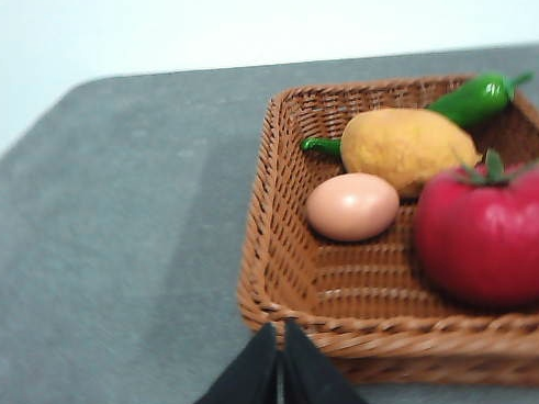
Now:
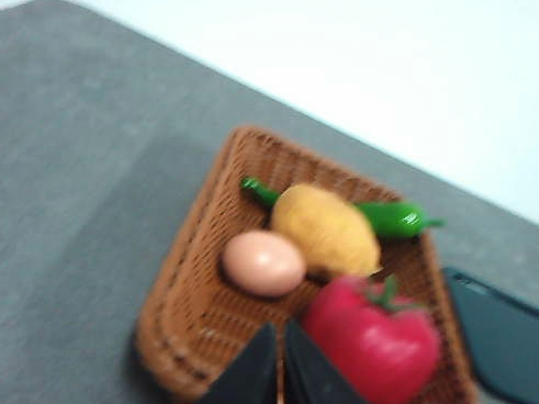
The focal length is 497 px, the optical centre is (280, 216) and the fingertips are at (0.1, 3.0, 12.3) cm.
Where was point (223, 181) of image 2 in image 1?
[276, 149]
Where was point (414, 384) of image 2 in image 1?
out of view
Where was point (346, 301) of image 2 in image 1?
[448, 195]
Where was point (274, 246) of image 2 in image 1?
[355, 186]
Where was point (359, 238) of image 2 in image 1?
[441, 134]
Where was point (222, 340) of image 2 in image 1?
[343, 295]
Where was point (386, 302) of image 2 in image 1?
[496, 176]
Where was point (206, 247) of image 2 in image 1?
[286, 216]
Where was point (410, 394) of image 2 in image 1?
out of view
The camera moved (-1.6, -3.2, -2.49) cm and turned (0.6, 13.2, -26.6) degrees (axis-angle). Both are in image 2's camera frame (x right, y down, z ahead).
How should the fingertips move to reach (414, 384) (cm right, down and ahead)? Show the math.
Same point in image 1: out of view, so can't triangulate
Depth by eye ≈ 27.9 cm
Right of the camera = (x − centre x) × depth ÷ focal length = (414 − 280) × 27.9 ÷ 497 = 7.5 cm
Down from the camera = (y − centre y) × depth ÷ focal length = (384 − 216) × 27.9 ÷ 497 = 9.4 cm
From the fingertips = (right, down, depth) − fingertips = (7.5, 9.4, 27.9) − (0.1, 3.0, 12.3) = (7.4, 6.4, 15.6) cm
Between the fingers? no
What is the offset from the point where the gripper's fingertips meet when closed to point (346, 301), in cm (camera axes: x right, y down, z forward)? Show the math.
Same point in image 1: (448, 195)
Lens distortion: small
Without the rotation = (448, 195) rotated by (-0.6, -13.2, 26.6) degrees = (322, 249)
Disparity in y = 249 − 301 = -52 px
Pixels from centre = 249 − 216 = 33 px
Depth = (focal length × move down − pixels from centre × move ahead) ÷ disparity = (497 × (-3.2) − 33 × (-2.49)) ÷ (-52) = (-1590.4 − (-82.17)) ÷ (-52) = -1508.23 ÷ (-52) = 29.0 cm
Right of the camera = (x − centre x) × depth ÷ focal length = (346 − 280) × 29.0 ÷ 497 = 3.9 cm
Down from the camera = (y − centre y) × depth ÷ focal length = (301 − 216) × 29.0 ÷ 497 = 5.0 cm
From the fingertips = (right, down, depth) − fingertips = (3.9, 5.0, 29.0) − (0.1, 3.0, 12.3) = (3.8, 2.0, 16.7) cm
Between the fingers? no
